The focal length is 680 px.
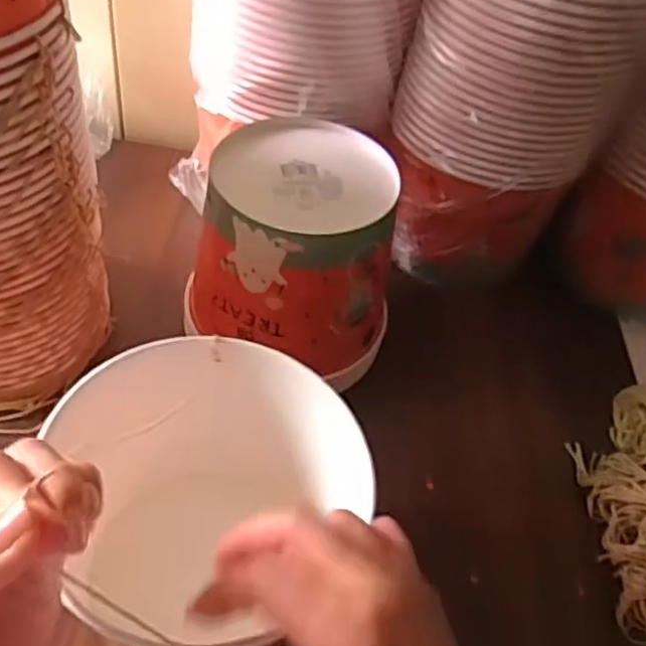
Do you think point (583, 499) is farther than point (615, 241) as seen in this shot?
No

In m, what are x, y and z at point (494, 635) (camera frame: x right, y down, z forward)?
(0.106, 0.194, 0.439)

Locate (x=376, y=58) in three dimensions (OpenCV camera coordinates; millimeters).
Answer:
(39, -193, 486)

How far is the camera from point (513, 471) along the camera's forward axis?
0.489 meters

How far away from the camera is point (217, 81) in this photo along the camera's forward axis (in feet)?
1.754

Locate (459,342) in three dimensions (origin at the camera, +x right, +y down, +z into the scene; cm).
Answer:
(11.5, 1.6, 58.2)

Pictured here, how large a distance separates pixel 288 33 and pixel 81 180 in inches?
6.87

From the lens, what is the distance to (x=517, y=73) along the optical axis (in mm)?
449

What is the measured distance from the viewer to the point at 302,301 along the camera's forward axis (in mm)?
452

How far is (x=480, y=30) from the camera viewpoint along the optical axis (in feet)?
1.442

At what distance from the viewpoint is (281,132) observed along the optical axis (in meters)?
0.496

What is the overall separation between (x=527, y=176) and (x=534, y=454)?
0.201m

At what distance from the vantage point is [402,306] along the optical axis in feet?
1.998

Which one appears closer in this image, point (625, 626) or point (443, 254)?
point (625, 626)

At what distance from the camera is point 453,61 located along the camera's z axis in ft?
1.520

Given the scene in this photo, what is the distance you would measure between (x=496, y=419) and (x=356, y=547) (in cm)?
28.4

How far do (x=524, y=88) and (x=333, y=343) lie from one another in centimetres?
21.6

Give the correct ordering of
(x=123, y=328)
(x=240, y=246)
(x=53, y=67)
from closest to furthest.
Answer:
1. (x=53, y=67)
2. (x=240, y=246)
3. (x=123, y=328)

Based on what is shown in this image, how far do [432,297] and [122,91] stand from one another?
403 mm

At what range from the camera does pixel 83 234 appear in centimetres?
44.3

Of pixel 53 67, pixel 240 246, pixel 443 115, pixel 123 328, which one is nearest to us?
pixel 53 67

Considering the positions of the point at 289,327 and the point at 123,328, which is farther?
the point at 123,328

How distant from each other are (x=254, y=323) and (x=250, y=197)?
0.090m
